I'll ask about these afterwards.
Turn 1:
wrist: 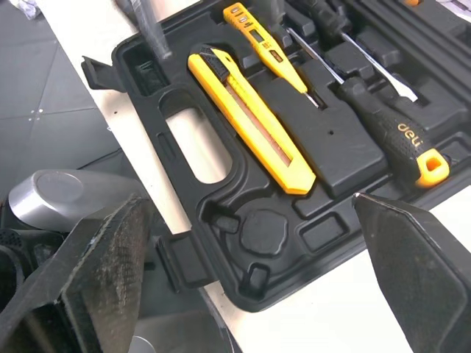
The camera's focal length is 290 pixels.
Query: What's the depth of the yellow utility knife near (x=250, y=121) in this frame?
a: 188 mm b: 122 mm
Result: a
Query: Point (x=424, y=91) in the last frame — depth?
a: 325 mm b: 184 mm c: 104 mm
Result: b
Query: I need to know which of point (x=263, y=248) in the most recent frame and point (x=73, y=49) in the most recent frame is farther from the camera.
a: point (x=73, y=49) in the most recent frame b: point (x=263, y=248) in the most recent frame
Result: a
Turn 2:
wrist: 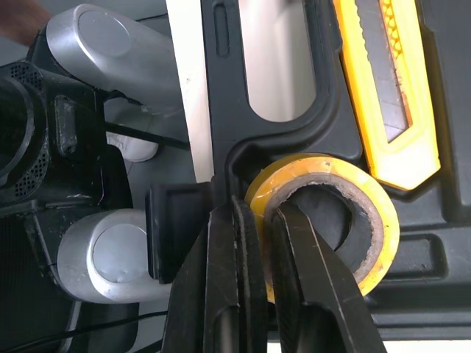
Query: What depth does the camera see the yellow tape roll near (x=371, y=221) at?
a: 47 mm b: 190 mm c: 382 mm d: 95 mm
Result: d
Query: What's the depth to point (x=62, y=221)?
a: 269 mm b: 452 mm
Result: a
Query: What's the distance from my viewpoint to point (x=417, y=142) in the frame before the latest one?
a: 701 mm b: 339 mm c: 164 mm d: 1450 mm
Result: c
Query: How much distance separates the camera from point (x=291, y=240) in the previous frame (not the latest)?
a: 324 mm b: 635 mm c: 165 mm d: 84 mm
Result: c
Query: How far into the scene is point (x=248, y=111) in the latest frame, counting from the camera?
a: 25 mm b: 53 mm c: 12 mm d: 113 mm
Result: d
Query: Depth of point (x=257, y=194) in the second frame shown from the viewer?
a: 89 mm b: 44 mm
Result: a
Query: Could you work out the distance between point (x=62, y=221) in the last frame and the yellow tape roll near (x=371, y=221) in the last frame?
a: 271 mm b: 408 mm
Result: a
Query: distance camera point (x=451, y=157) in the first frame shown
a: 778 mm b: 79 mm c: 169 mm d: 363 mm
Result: c
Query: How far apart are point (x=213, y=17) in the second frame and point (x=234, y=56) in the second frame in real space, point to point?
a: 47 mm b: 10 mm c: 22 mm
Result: c
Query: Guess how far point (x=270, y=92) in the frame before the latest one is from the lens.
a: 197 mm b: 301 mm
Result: a
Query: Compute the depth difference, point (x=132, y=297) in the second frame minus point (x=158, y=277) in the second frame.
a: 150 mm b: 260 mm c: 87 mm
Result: a
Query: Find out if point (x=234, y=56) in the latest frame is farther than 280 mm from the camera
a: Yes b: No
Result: b
